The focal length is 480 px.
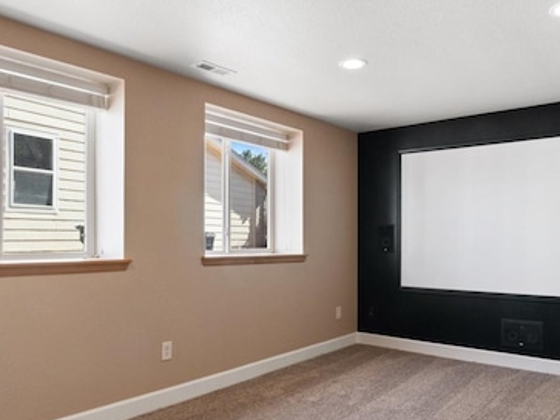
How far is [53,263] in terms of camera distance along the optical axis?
285 cm

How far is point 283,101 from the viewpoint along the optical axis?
165 inches

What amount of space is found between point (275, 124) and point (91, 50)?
170 cm

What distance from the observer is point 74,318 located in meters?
2.93

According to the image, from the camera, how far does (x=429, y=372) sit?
13.0 feet

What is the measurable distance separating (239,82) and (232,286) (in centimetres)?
159

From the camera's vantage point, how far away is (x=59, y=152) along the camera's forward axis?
3.16 m

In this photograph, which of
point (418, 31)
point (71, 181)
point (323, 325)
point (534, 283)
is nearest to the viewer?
point (418, 31)

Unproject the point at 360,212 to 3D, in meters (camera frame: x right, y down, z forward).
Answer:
(0.92, 0.03, 5.32)

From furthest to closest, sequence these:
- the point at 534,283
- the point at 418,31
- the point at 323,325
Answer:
the point at 323,325 → the point at 534,283 → the point at 418,31

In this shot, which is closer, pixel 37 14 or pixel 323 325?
pixel 37 14

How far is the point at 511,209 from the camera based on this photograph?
419 centimetres

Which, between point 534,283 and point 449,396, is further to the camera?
point 534,283

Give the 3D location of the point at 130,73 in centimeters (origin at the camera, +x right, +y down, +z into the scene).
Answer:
(-96, -88, 329)

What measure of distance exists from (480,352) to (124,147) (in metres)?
3.53

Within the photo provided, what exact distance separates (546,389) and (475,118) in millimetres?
2497

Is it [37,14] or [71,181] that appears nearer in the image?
[37,14]

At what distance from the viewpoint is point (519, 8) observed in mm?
2370

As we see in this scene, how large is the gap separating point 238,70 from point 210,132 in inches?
26.5

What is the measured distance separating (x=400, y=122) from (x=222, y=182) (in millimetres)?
1975

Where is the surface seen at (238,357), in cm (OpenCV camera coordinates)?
(-33, 120, 388)

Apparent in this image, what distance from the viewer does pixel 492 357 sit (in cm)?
419

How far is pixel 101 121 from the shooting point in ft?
11.0
